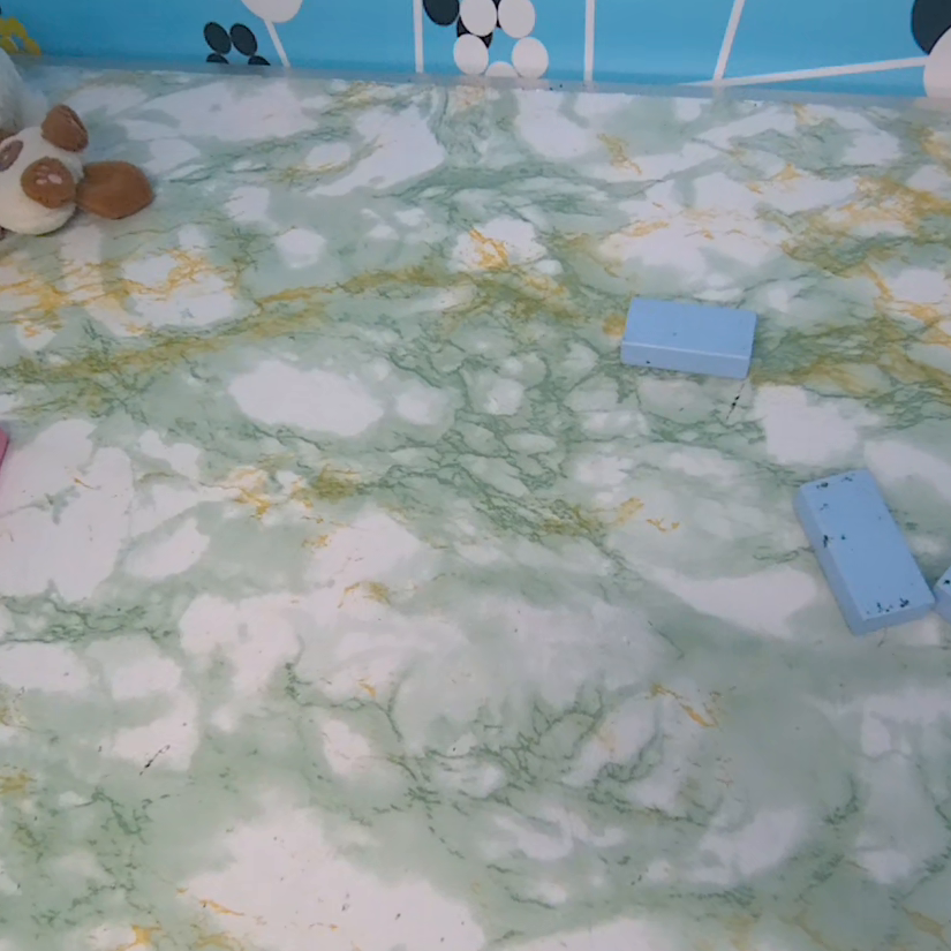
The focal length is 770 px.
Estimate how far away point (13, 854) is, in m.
0.302
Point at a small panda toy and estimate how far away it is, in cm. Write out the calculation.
Location: (36, 185)
Opposite edges: (37, 127), (57, 228)
Span in the image = √((57 − 37)² + (228 − 127)²) = 103 px
Physical span ≈ 5.9 cm
Depth = focal length × physical span / span in the image = 770 × 5.9 / 103 = 44.1 cm
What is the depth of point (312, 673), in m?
0.323
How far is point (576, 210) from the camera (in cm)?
43.4
